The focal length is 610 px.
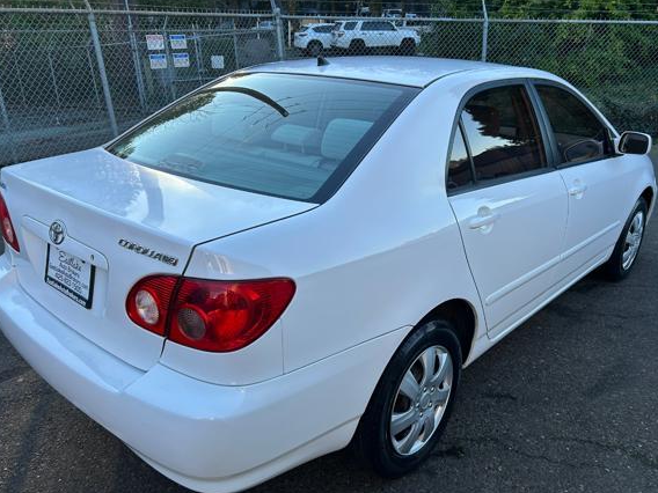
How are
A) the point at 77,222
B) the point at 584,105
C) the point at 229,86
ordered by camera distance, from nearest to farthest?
the point at 77,222 → the point at 229,86 → the point at 584,105

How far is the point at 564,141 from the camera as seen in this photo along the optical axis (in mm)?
3514

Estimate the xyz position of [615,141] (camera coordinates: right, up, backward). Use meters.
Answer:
(1.84, 0.67, -3.93)

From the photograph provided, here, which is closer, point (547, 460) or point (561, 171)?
point (547, 460)

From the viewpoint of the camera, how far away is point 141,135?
3.00 m

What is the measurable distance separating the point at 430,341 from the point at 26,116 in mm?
11949

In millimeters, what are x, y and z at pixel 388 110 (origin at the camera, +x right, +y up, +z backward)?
(246, 561, -2528)

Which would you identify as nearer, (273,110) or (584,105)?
(273,110)

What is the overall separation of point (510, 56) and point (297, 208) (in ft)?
37.8

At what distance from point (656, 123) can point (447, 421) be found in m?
9.93

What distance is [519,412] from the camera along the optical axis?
2.98 metres

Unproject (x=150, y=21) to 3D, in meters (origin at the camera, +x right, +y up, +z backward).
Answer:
(-5.16, 6.49, -17.68)

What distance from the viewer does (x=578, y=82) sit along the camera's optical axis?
40.4ft

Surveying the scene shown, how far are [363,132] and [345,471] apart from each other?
1404 millimetres

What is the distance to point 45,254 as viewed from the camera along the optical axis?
2.34m

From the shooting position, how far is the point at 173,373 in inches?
74.1

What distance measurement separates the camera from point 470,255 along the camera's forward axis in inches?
101

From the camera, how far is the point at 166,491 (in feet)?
7.96

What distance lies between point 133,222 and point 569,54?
39.8 ft

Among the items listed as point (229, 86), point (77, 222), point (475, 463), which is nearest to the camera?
point (77, 222)

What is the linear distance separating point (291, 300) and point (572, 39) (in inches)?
477

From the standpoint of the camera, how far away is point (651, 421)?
2917mm
